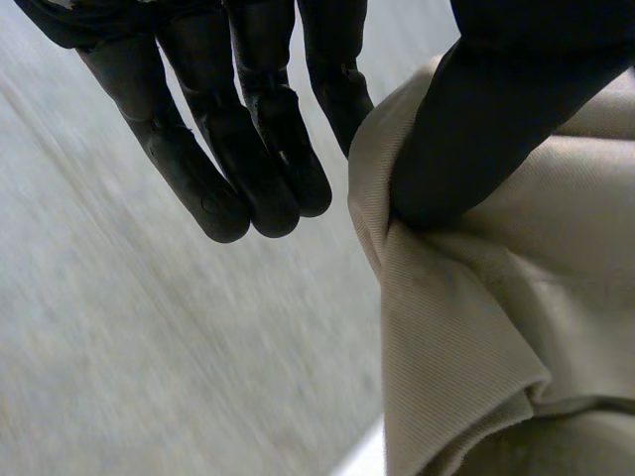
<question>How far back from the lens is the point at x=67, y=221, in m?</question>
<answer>About 0.595m.</answer>
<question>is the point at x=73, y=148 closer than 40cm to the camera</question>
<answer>no</answer>
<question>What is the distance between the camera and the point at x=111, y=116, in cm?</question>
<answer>65.2cm, roughly.</answer>
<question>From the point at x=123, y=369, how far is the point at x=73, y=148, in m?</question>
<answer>Close to 0.358m.</answer>
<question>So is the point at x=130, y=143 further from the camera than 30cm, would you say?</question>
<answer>yes</answer>
